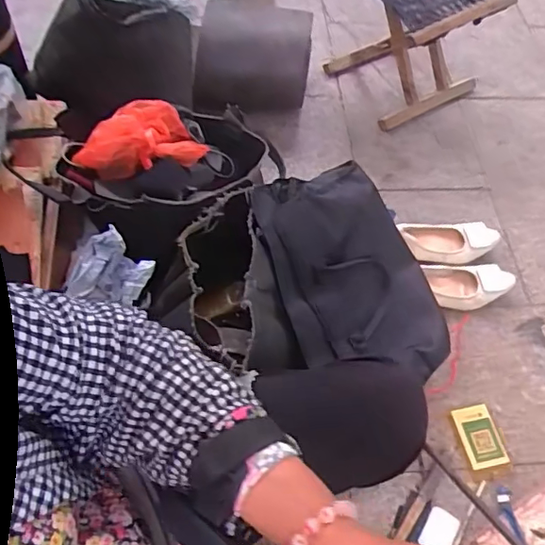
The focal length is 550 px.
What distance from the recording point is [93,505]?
389mm

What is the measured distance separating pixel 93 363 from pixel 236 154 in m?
0.713

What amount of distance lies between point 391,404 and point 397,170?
2.709 feet

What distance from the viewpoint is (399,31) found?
127.4cm

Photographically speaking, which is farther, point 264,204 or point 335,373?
point 264,204

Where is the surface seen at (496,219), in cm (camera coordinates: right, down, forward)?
(47.1, -11.2, 114.8)

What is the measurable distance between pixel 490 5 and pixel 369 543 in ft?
3.743

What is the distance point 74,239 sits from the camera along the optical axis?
89.8 centimetres

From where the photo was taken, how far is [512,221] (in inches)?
44.96

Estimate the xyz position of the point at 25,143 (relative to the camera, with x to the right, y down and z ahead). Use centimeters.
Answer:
(-40.5, -21.1, 89.7)

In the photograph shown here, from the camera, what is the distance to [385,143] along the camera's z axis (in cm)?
127.7

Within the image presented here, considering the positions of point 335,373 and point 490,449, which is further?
point 490,449

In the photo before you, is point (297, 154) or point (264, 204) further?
point (297, 154)

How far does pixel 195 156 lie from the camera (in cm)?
95.5

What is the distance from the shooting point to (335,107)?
1.371 m

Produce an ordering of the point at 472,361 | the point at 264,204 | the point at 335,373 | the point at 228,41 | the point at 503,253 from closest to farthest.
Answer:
the point at 335,373
the point at 264,204
the point at 472,361
the point at 503,253
the point at 228,41

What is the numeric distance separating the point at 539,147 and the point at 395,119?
331 millimetres

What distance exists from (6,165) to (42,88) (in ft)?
1.278

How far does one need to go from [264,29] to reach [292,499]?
1218 mm

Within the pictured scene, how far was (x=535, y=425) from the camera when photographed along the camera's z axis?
90.9cm

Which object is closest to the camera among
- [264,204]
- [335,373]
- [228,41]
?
[335,373]

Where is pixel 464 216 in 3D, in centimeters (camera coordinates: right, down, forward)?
(40.3, -11.8, 114.6)

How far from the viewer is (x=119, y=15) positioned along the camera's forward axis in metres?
0.999
